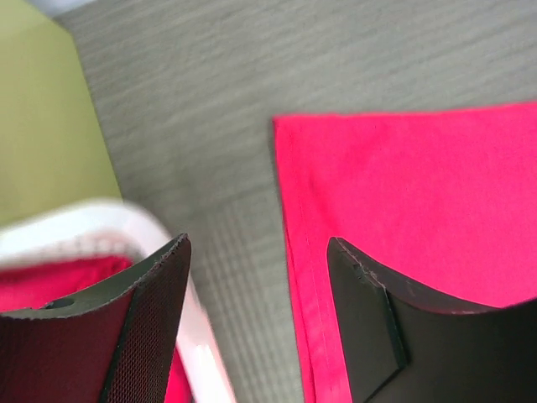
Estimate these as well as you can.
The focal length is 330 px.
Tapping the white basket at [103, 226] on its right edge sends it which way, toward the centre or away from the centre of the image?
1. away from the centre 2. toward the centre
1

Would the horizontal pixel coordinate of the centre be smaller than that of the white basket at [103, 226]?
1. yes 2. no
2

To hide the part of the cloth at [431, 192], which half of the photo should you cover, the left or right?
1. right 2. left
1

